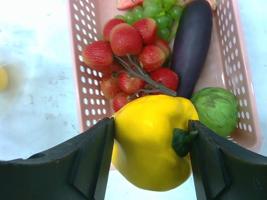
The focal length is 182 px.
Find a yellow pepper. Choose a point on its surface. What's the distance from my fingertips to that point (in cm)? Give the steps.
Where the fingertips would meet: pixel (150, 121), depth ≈ 14.9 cm
Yellow pepper: pixel (145, 141), depth ≈ 12.0 cm
Ahead = object depth - fingertip depth = 12.0 - 14.9 = -2.9 cm
Right of the fingertips ≈ -0.3 cm
Down from the fingertips ≈ 1.0 cm
Straight-line distance = √(ahead² + right² + down²) = √((-2.9)² + (-0.3)² + 1.0²) = 3.1 cm
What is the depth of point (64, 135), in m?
0.324
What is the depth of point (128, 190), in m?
0.299
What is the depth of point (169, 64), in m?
0.272
